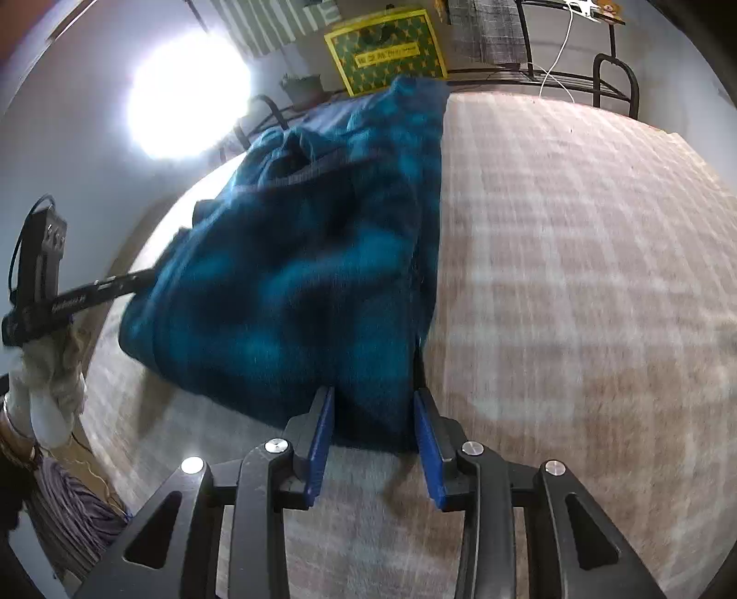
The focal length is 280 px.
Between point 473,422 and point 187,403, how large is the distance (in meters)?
0.21

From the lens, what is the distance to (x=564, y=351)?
0.400 feet

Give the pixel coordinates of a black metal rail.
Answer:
[617, 78]

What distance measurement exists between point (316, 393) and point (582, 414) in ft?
0.41

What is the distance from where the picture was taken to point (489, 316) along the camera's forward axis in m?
0.15

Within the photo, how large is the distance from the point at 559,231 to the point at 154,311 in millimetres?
290

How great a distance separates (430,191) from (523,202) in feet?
0.24

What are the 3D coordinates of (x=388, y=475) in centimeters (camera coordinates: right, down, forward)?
(0.8, 7.4, 12.1)

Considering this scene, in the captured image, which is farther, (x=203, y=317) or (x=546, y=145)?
(x=546, y=145)

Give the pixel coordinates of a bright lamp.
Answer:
(184, 96)

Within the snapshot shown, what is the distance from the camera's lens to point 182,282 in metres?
0.15

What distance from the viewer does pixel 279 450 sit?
73 millimetres

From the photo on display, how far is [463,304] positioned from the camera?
15.5 cm

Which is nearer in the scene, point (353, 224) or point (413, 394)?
point (413, 394)

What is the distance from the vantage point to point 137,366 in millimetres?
242

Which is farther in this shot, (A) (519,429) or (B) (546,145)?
(B) (546,145)

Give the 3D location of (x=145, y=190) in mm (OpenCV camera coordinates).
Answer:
(-1969, -1125, 1685)

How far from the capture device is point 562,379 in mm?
115

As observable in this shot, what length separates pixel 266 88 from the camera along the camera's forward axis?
0.87m
